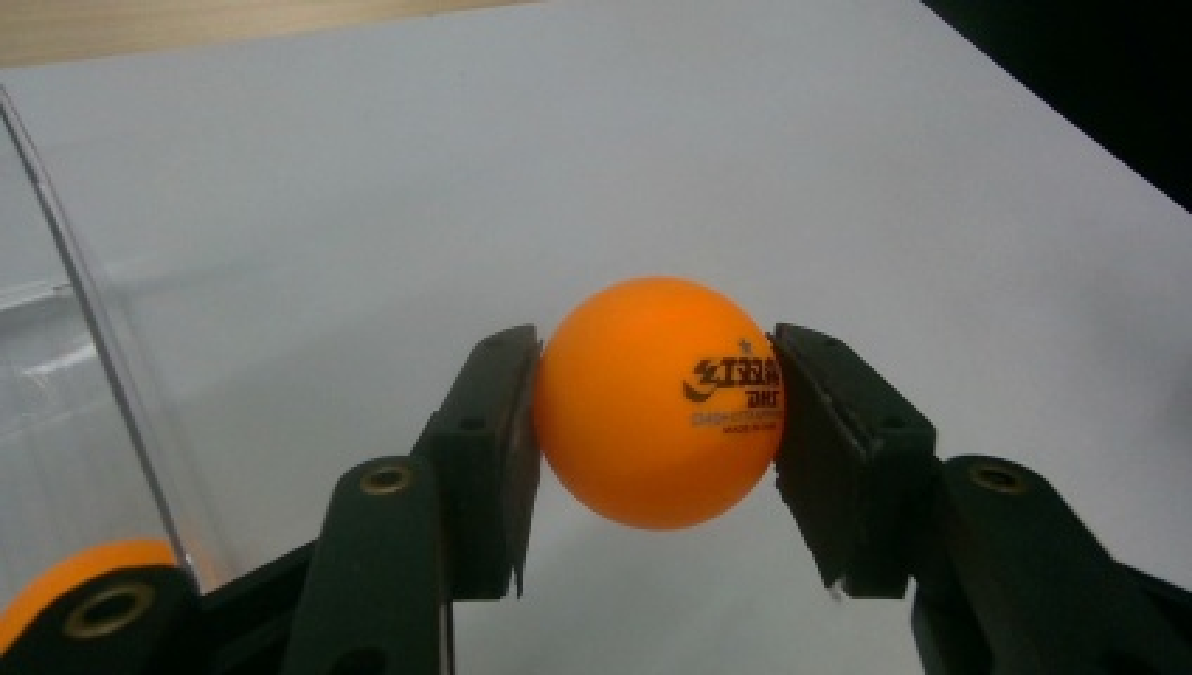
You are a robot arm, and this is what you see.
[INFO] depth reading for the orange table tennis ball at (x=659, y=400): 7 centimetres
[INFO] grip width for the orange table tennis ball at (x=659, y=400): 3 centimetres
